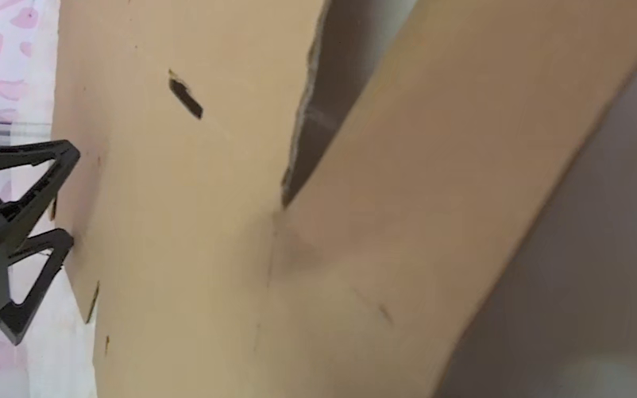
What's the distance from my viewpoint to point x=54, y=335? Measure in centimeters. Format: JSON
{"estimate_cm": 42.6}

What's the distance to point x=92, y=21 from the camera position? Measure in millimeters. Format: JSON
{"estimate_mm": 332}

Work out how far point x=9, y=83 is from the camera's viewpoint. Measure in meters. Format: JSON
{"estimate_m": 0.649}

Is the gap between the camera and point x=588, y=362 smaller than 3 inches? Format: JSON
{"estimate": false}

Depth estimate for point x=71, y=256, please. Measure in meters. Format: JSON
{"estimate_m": 0.369}

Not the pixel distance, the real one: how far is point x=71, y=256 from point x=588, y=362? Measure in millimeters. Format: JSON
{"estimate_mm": 351}

